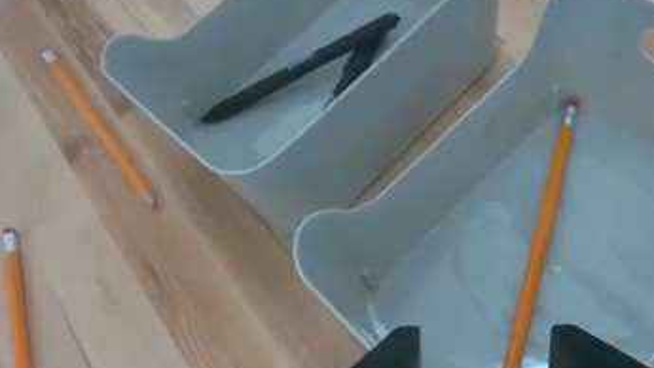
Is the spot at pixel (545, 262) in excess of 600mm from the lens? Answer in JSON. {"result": false}
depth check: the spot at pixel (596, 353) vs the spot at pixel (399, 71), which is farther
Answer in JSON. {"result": "spot at pixel (399, 71)"}
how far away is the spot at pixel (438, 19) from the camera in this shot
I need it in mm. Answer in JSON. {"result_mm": 305}
